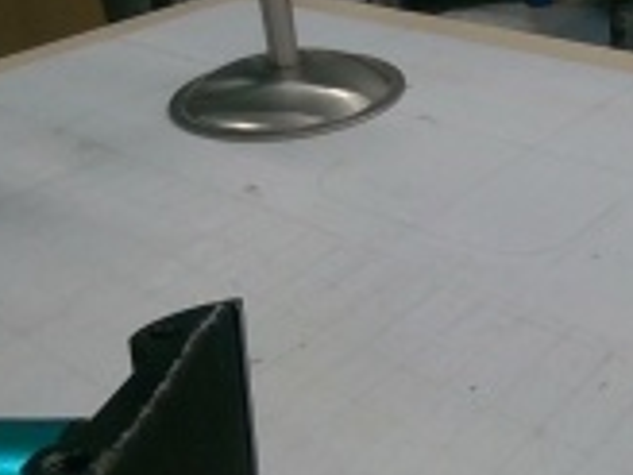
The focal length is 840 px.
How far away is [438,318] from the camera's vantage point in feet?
1.047

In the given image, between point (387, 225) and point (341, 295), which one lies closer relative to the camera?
point (341, 295)

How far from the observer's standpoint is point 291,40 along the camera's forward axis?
53.5 cm

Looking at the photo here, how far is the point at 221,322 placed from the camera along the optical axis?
0.096 metres

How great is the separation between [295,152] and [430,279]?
0.504 ft

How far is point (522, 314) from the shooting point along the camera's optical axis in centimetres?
31.3

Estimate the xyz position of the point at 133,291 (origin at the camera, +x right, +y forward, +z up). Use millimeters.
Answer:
(-75, 367, -23)

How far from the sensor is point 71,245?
0.411 m

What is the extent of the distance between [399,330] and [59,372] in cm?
12.6

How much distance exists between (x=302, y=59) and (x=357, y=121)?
0.084 m

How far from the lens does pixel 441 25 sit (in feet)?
2.137

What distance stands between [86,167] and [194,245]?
12.1cm

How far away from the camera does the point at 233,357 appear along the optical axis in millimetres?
98

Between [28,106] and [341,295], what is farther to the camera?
[28,106]

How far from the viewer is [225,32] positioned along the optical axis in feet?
2.247

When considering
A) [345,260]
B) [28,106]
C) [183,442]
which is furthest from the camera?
[28,106]

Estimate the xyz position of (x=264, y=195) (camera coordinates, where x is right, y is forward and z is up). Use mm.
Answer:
(-24, 432, 20)

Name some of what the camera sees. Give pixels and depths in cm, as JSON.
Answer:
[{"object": "dish", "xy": [287, 94], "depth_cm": 52.5}]
